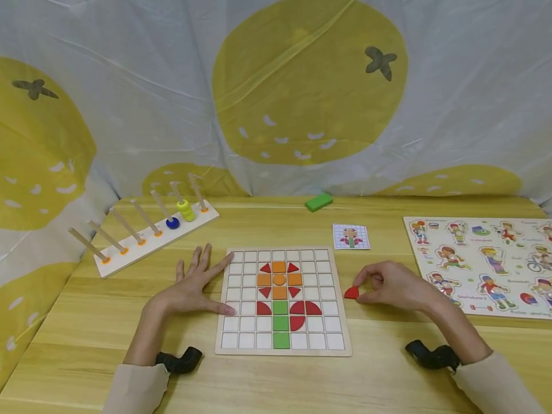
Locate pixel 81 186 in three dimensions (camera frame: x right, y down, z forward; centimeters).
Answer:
(-44.5, -5.1, 58.9)

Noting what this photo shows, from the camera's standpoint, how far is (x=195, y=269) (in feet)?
1.782

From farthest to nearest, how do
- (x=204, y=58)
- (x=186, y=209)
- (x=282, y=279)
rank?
(x=186, y=209)
(x=282, y=279)
(x=204, y=58)

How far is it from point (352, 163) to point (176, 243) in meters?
0.433

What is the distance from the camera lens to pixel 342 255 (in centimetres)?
56.5

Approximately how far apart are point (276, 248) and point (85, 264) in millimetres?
427

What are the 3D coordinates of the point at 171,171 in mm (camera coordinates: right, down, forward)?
(-244, -91, 620)

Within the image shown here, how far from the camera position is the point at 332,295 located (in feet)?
1.657

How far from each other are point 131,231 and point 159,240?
0.210 feet

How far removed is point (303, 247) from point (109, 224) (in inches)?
19.05

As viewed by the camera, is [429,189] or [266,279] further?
[429,189]

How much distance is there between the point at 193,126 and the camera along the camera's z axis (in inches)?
20.30

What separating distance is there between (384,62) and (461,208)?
40.5 centimetres

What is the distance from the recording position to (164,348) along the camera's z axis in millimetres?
451

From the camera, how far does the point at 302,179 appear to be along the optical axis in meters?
0.649

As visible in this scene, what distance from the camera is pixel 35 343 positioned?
0.460m

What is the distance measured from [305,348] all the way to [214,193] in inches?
17.06

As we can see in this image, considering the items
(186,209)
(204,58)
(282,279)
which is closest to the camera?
(204,58)

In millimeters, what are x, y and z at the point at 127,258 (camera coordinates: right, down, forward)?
(-325, 126, 569)

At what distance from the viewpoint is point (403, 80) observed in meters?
0.461

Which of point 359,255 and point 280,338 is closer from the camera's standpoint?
point 280,338

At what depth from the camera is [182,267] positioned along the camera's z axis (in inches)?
21.77

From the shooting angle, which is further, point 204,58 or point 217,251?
point 217,251
